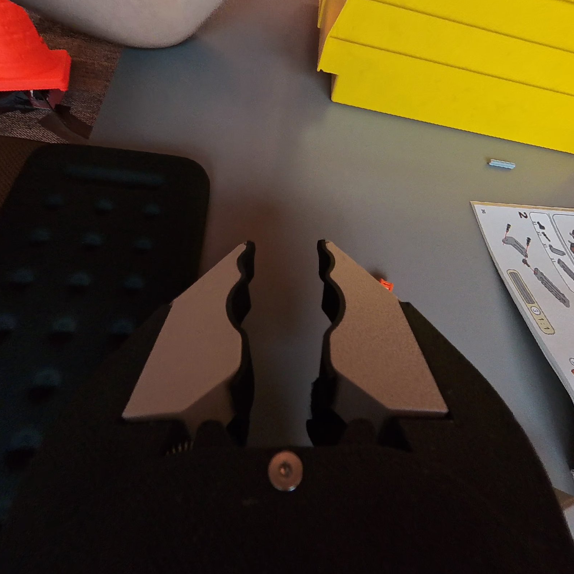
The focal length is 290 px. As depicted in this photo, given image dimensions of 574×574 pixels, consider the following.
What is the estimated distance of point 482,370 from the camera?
0.577ft

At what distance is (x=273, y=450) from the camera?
55 mm

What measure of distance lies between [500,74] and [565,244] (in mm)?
138

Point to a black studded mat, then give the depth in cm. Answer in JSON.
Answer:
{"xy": [68, 259], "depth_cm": 14.1}

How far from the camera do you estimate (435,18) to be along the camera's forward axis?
0.172m

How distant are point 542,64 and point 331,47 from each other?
148 millimetres

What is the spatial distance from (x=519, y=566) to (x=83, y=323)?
0.502ft

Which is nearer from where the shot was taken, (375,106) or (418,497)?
(418,497)

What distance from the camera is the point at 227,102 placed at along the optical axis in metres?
0.222

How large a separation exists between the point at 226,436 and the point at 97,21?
0.902 ft

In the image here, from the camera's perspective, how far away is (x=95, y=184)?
160mm

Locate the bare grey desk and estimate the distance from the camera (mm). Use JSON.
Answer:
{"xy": [281, 132], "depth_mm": 220}

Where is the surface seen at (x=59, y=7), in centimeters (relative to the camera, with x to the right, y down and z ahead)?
(-14.5, -18.0, 17.6)

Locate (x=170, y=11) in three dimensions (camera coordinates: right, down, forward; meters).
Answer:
(-0.084, -0.200, 0.198)

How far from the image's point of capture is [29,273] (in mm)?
136

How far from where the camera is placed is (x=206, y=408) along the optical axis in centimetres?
6.8

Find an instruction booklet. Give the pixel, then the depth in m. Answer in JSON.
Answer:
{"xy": [559, 301], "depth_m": 0.193}

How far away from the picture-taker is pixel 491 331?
18.6 centimetres

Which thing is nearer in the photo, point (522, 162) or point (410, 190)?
point (410, 190)

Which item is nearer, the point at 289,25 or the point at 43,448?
the point at 43,448
